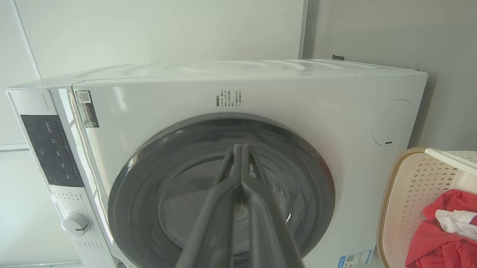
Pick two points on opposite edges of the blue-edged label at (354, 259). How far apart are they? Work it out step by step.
Actual size ≈ 10.0 cm
Edge pixels: (338, 263), (370, 256)
Size in the image = sqrt((370 - 338)^2 + (263 - 256)^2) = 33 px
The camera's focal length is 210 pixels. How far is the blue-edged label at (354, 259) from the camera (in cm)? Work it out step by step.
Depth = focal length * actual size / size in the image = 210 * 10.0 / 33 = 63.6 cm
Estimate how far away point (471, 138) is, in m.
0.388
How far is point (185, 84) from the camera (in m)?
0.385
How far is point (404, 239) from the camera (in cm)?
44.9
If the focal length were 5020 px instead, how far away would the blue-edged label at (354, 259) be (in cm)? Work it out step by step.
Depth = focal length * actual size / size in the image = 5020 * 10.0 / 33 = 1521.2 cm
